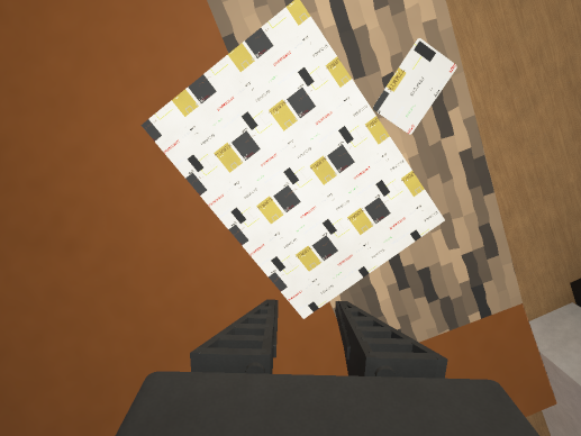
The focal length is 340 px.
Q: Judge whether the spot at pixel 348,143 lies more than 20 in away from the camera. (Y/N)
A: N.
Q: Please tell me the depth of the card near 415,87 as seen from the camera.
A: Around 14.5 in.
Q: Say the depth of the spot at pixel 526,107.
A: Around 47.7 in.
Q: How much distance lies between the card near 415,87 and the spot at pixel 73,100, point to point?
A: Around 14.3 in.
Q: I'd like the distance from the camera to the spot at pixel 73,100.
A: Around 13.6 in.
